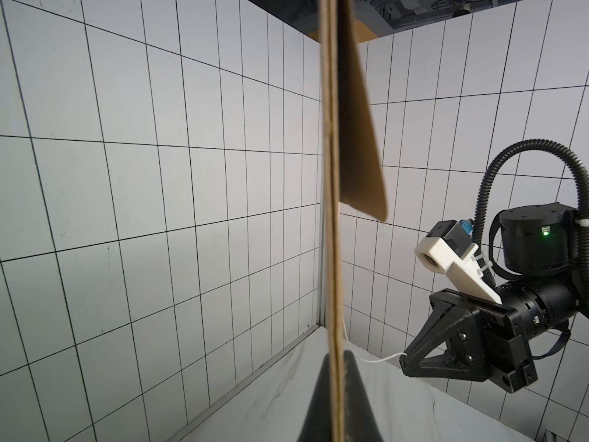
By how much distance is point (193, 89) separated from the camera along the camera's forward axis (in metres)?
0.534

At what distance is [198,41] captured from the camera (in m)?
0.526

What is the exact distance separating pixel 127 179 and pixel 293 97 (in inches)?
17.98

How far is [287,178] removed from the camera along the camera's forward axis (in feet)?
2.486

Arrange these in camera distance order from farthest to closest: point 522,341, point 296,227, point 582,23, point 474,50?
1. point 296,227
2. point 474,50
3. point 582,23
4. point 522,341

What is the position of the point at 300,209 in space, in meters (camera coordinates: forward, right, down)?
(0.822, 0.030, -0.034)

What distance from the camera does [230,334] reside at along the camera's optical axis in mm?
701

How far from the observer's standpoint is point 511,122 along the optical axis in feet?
1.621

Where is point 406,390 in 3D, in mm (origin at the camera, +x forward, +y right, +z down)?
(674, 327, 458)

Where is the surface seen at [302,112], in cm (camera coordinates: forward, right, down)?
(75.5, 3.0, -30.7)

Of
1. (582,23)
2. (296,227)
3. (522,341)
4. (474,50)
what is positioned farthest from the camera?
(296,227)

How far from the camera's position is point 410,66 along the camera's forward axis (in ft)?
2.053

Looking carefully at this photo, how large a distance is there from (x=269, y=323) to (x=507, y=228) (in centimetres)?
70.9

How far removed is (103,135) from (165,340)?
39.5 cm

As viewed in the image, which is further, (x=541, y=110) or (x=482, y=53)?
(x=482, y=53)

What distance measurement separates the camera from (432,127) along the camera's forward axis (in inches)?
24.05

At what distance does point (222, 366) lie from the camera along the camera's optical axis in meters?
0.702

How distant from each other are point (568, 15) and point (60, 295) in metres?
1.023

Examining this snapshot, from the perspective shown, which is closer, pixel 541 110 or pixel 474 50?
pixel 541 110

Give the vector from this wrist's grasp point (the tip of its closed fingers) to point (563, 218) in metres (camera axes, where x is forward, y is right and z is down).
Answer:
(0.115, 0.252, -0.053)

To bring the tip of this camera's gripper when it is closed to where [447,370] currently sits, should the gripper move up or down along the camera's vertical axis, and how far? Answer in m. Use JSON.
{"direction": "down", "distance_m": 0.087}

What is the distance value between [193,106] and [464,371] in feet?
1.978

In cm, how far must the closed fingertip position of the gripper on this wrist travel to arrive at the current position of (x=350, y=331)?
92.1

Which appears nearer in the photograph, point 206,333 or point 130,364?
point 130,364

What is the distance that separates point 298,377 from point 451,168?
0.700 metres

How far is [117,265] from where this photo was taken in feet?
1.634

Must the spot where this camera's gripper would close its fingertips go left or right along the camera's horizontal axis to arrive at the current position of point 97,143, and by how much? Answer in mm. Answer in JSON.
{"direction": "left", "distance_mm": 324}
